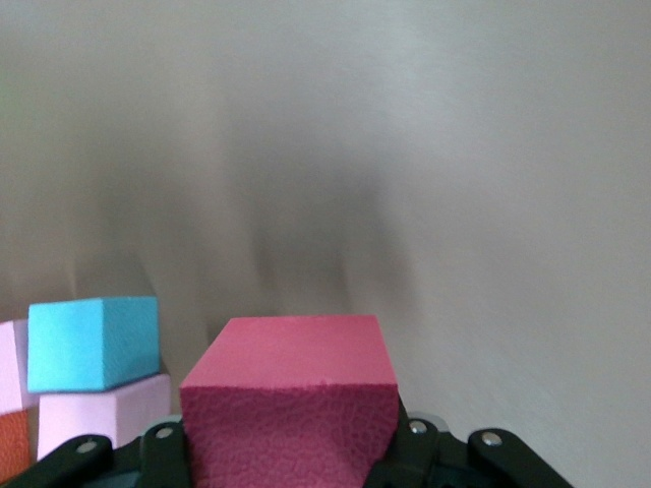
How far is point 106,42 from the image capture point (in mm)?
355

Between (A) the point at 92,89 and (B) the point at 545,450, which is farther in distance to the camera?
(A) the point at 92,89

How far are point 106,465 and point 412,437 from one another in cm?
8.2

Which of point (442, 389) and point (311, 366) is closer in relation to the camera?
point (311, 366)

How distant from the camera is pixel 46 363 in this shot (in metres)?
0.26

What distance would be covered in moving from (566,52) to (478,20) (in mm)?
64

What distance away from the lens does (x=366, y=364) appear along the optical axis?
0.385ft

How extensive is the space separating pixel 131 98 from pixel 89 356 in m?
0.22

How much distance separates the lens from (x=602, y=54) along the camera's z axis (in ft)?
0.87

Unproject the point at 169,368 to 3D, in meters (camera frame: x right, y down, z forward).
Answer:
(-0.125, 0.097, 0.308)

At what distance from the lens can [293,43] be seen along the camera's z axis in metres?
0.31

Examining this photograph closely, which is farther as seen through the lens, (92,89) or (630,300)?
(92,89)

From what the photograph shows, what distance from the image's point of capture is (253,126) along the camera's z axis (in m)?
0.31

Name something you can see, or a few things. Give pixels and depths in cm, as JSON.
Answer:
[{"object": "dark pink foam cube", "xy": [293, 400], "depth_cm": 10.4}]

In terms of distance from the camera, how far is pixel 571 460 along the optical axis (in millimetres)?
244

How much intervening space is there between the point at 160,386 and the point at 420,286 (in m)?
0.21

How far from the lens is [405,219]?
281mm

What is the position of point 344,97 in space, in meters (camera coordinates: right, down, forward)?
(0.012, -0.113, 0.300)
